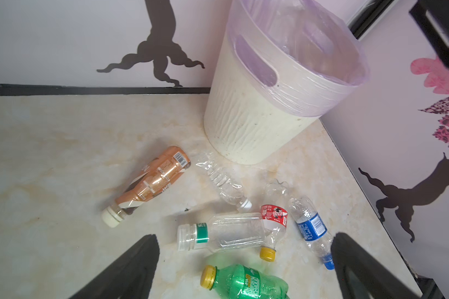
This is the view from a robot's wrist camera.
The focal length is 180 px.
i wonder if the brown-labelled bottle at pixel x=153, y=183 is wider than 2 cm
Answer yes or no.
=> yes
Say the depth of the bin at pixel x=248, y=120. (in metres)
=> Roughly 0.343 m from the viewpoint.
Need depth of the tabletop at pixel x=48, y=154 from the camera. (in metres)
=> Somewhere near 0.330 m.
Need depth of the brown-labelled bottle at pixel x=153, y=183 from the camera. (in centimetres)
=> Somewhere near 33.1 cm.
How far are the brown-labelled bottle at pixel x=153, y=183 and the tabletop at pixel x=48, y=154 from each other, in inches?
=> 7.6 in or so.
